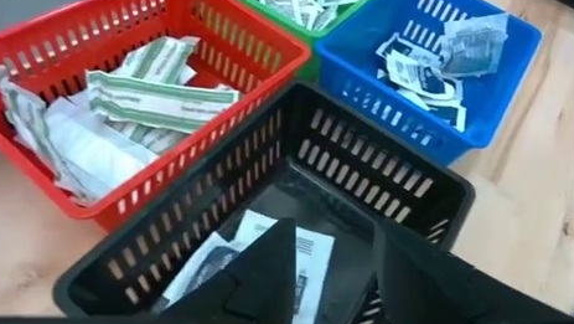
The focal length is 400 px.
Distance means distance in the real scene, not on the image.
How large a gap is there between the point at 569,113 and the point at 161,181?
1.109 ft

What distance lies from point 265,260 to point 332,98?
149mm

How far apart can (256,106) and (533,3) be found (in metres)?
0.404

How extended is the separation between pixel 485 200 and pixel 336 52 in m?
0.139

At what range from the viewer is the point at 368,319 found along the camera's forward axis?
0.184 meters

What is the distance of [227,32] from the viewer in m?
0.260

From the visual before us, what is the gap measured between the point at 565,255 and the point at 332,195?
0.155 metres

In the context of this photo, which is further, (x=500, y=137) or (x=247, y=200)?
(x=500, y=137)

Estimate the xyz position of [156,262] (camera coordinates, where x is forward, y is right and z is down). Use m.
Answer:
(0.181, -0.058, 0.045)

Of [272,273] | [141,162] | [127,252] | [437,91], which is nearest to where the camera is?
[272,273]

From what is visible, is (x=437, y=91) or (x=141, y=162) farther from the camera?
(x=437, y=91)

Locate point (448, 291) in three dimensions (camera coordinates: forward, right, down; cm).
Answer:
(6.5, 2.7, 2.1)

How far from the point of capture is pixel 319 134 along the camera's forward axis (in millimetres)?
229

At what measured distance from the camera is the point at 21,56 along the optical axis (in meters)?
0.209

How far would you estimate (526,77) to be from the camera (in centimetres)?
35.2

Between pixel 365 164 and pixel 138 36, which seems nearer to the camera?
pixel 365 164

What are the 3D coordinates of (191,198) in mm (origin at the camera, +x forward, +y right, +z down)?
(182, -43, 16)

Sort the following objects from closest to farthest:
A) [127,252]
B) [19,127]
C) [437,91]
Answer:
1. [127,252]
2. [19,127]
3. [437,91]

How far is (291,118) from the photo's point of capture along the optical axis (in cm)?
23.0

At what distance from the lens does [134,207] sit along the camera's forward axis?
0.169 m

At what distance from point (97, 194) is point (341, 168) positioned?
0.131m

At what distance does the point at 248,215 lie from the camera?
220 millimetres

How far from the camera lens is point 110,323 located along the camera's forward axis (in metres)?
0.035
